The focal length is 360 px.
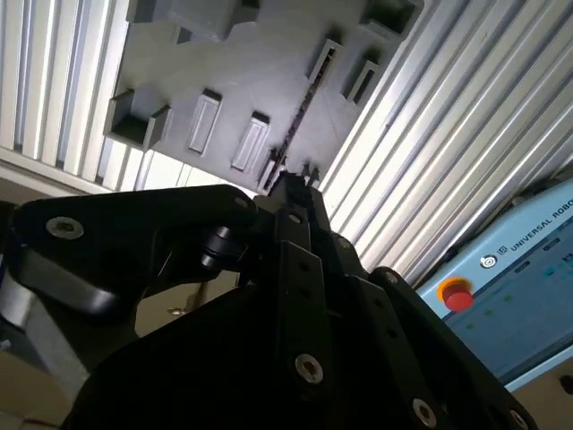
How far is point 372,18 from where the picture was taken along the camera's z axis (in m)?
0.283

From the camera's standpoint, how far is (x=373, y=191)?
0.369m

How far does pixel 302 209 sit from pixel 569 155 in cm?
34.7

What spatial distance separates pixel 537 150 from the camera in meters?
0.343

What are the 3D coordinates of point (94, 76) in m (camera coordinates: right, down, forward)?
(-0.171, -0.123, 0.314)

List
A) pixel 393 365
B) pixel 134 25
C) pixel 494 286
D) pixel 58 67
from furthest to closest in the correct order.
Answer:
pixel 494 286, pixel 58 67, pixel 134 25, pixel 393 365

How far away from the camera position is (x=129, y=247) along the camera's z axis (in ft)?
0.244

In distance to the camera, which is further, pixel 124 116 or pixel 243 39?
pixel 124 116

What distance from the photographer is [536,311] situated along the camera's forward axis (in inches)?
16.06

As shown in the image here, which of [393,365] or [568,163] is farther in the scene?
[568,163]

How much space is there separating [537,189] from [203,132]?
33.8 centimetres

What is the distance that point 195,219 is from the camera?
0.093 m

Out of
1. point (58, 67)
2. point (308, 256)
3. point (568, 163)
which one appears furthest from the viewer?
point (568, 163)

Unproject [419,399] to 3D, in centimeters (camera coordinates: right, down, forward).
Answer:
(2.5, 3.5, 6.6)

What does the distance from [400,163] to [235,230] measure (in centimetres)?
28.8

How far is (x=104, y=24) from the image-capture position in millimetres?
293

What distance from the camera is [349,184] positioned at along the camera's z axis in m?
0.365

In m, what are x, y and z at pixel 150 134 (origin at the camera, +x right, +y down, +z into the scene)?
(-0.114, -0.067, 0.298)

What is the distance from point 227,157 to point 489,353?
0.407 metres

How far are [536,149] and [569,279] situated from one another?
15.6cm

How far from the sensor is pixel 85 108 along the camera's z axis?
328 mm

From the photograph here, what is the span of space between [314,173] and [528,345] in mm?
353

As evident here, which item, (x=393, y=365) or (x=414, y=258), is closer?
(x=393, y=365)
